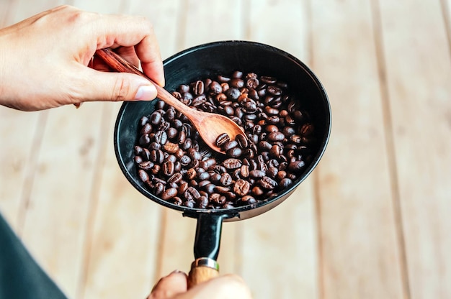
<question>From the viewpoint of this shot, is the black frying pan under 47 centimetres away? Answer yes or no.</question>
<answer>No.</answer>
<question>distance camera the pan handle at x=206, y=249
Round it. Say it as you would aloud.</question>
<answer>Forty-eight centimetres.</answer>
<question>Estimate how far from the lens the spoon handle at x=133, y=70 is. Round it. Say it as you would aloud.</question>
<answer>Fifty-five centimetres.</answer>
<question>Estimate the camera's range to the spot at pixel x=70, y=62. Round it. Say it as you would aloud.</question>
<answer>Fifty-three centimetres.</answer>
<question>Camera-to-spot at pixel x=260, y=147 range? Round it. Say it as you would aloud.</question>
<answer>Fifty-six centimetres.</answer>
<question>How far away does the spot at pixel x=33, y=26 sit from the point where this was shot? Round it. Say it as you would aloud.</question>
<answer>Fifty-four centimetres.</answer>
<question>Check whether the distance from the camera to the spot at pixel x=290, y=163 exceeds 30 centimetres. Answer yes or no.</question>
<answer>Yes.</answer>
